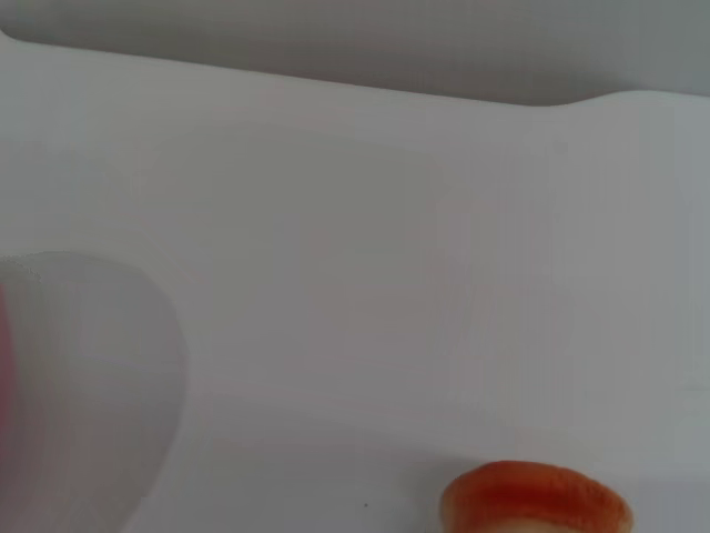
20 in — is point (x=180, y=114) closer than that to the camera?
yep
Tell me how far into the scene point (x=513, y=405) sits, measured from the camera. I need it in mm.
278 mm
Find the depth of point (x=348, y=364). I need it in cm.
28.8 cm
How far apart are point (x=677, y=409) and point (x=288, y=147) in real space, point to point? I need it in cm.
22.0 cm
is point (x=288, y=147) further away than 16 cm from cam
yep
